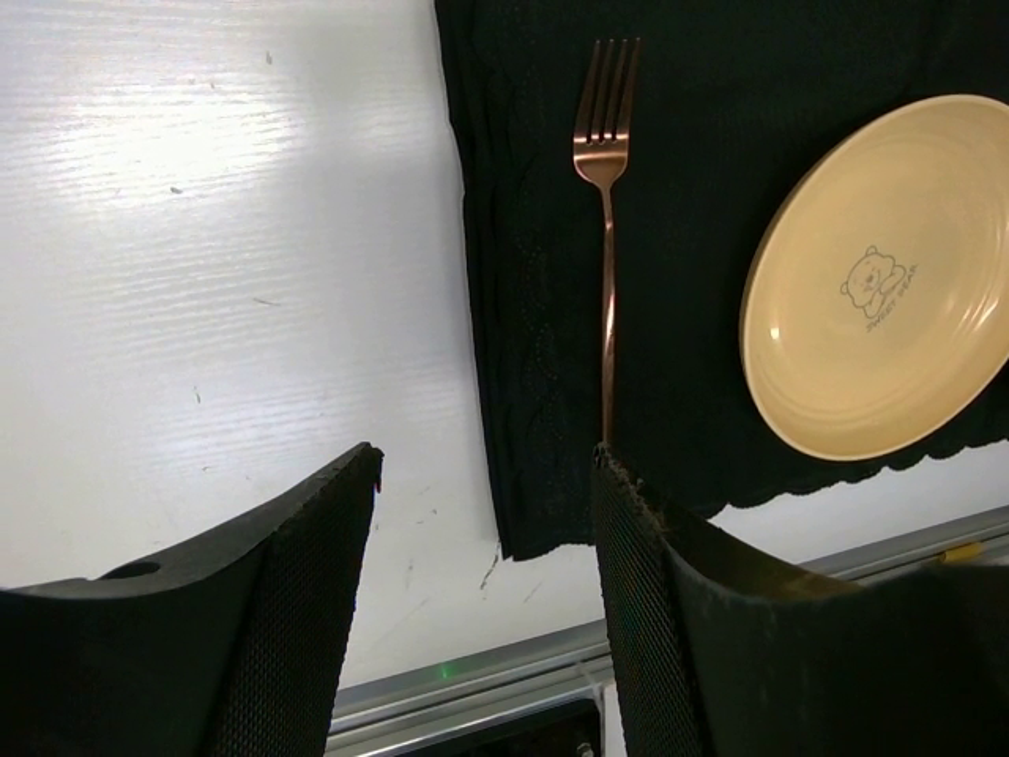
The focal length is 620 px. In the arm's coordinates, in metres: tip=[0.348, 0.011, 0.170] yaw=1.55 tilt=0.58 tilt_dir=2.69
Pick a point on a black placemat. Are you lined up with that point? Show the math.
Black placemat: pixel (751, 87)
Going straight down, the gripper lands at: (405, 303)
Offset right in the image ≈ 0.166 m
Offset up in the image ≈ 0.096 m
Image right, in the arm's axes = (cos(yaw), sin(yaw)) = (cos(1.55), sin(1.55)) = (0.021, 1.000)
Image up, in the arm's axes = (-sin(yaw), cos(yaw)) = (-1.000, 0.021)
Move = offset right × image right + offset up × image up = 0.166 × (0.021, 1.000) + 0.096 × (-1.000, 0.021) = (-0.093, 0.168) m
Goal = tip + move = (0.348, 0.011) + (-0.093, 0.168) = (0.255, 0.179) m
Distance to move = √((-0.093)² + 0.168²) = 0.192 m
Lined up (within 0.02 m)? 0.192 ≥ 0.02, so no
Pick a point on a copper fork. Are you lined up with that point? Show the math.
Copper fork: pixel (607, 95)
Going straight down, the gripper lands at: (405, 303)
Offset right in the image ≈ 0.092 m
Offset up in the image ≈ 0.091 m
Image right, in the arm's axes = (cos(yaw), sin(yaw)) = (cos(1.55), sin(1.55)) = (0.021, 1.000)
Image up, in the arm's axes = (-sin(yaw), cos(yaw)) = (-1.000, 0.021)
Move = offset right × image right + offset up × image up = 0.092 × (0.021, 1.000) + 0.091 × (-1.000, 0.021) = (-0.089, 0.094) m
Goal = tip + move = (0.348, 0.011) + (-0.089, 0.094) = (0.259, 0.105) m
Distance to move = √((-0.089)² + 0.094²) = 0.129 m
Lined up (within 0.02 m)? 0.129 ≥ 0.02, so no
